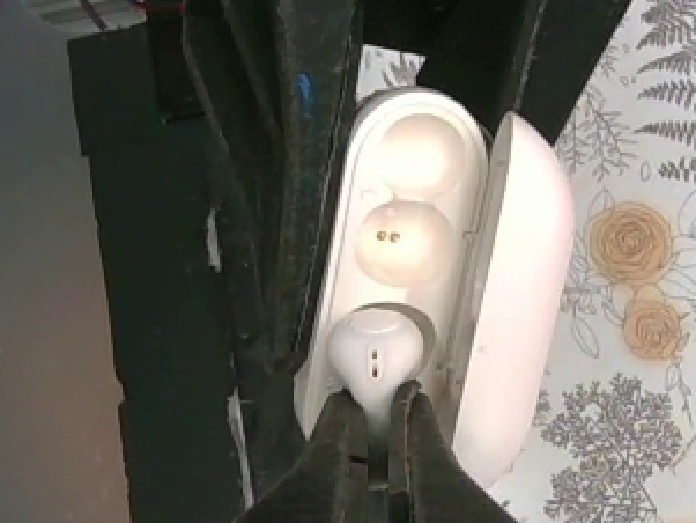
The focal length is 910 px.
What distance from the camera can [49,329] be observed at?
0.439 m

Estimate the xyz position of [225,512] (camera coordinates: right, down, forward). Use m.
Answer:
(-0.055, 0.113, 0.409)

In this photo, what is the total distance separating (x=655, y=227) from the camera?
1.362 feet

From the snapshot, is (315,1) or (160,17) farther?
(160,17)

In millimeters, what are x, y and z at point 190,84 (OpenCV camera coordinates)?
(-77, -87, 458)

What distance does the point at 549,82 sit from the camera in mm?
150

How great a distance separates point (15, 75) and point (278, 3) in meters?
0.375

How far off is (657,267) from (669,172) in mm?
46

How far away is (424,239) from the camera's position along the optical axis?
5.85 inches

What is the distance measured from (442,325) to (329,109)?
3.9cm

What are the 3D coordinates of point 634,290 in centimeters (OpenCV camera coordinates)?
(13.1, 1.3, 40.9)

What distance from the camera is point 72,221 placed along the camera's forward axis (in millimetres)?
451

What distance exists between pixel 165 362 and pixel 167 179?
0.295ft

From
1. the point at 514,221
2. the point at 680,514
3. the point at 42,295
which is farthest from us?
the point at 42,295

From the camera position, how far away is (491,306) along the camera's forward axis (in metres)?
0.132

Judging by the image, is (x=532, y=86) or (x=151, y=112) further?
(x=151, y=112)

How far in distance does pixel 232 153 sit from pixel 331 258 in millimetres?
39

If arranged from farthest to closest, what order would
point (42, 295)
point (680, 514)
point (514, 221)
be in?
1. point (42, 295)
2. point (680, 514)
3. point (514, 221)

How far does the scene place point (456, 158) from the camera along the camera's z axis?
147mm

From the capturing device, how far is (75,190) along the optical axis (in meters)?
0.454

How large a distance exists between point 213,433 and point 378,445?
314mm

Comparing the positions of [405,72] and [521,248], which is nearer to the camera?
[521,248]

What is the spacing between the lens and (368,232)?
0.484 feet
